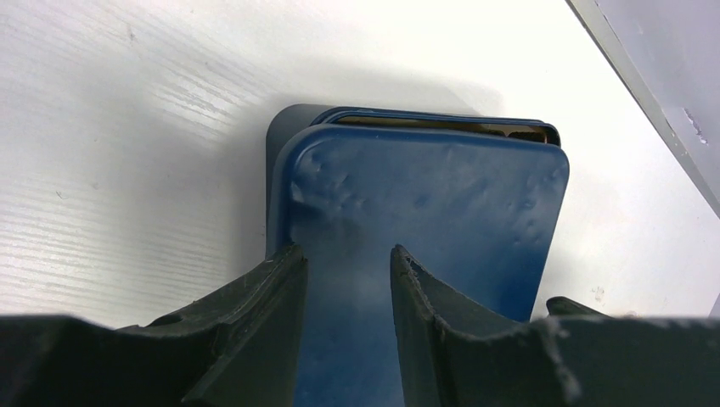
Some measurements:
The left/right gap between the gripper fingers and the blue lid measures 0.049 m to the right.
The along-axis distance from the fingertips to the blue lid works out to 0.039 m.
